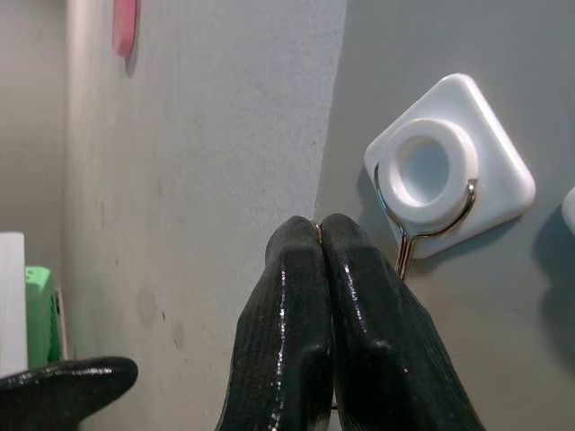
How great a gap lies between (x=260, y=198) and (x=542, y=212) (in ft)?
0.376

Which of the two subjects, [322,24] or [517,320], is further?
[322,24]

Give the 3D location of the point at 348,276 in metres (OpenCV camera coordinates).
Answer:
(0.012, 0.012, 0.069)

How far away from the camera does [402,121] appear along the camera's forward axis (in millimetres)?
101

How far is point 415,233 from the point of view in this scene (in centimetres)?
9.6

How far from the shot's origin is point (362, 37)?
0.118m

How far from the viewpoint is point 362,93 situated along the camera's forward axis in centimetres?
11.8

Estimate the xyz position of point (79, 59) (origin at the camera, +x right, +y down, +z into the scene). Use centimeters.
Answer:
(-49.4, -37.1, 86.8)

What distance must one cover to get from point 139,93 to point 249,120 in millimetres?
258

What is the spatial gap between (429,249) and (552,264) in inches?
1.04

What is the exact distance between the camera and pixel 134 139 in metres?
0.400

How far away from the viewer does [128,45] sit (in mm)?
421

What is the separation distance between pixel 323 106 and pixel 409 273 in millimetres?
68

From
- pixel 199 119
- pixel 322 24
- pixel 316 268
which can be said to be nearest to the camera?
pixel 316 268

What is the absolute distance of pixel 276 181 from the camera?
0.526 feet

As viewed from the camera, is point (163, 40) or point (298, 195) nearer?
point (298, 195)

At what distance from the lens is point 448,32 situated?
9.4 cm

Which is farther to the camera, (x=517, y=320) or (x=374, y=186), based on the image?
(x=374, y=186)

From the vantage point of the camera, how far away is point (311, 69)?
0.140 m

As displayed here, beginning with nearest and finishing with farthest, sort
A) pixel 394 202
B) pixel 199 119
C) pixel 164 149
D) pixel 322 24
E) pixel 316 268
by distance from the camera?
pixel 316 268
pixel 394 202
pixel 322 24
pixel 199 119
pixel 164 149

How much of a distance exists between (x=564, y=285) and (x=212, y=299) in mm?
177

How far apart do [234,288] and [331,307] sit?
0.130 m

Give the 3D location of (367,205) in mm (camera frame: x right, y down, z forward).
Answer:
(26, -3, 115)
